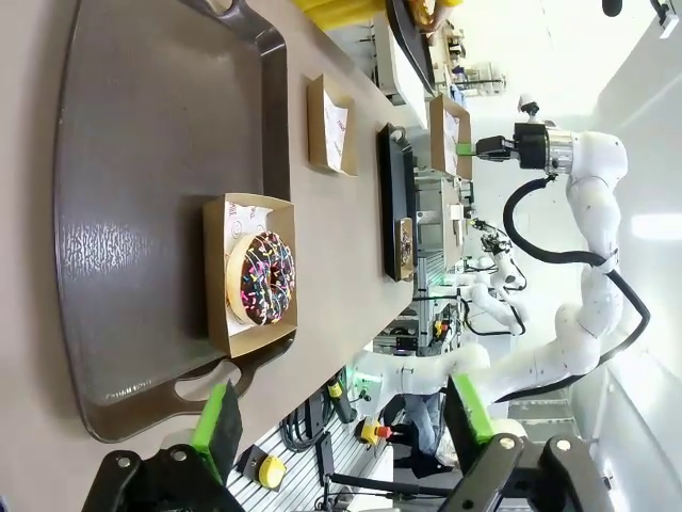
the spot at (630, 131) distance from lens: 284 centimeters
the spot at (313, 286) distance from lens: 56 centimeters
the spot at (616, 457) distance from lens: 279 centimeters
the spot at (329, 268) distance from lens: 61 centimeters
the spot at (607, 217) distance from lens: 56 centimeters
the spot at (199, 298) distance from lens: 34 centimeters
